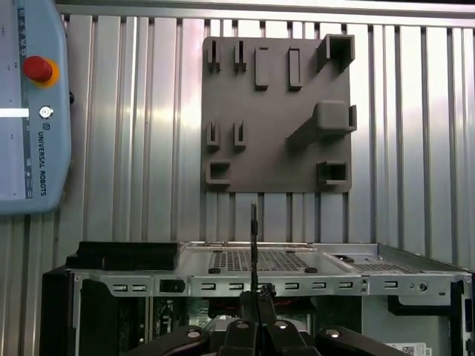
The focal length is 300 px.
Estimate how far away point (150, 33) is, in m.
0.417
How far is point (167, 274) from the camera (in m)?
0.231
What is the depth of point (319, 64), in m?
0.405
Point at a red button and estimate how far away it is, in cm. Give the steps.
Pixel: (37, 70)
Endpoints: (29, 77), (46, 61)
Apparent size = √((46 − 29)² + (77 − 61)²) = 23 px
Physical size ≈ 2.8 cm
Depth = focal length × physical size / apparent size = 300 × 2.8 / 23 = 36.5 cm
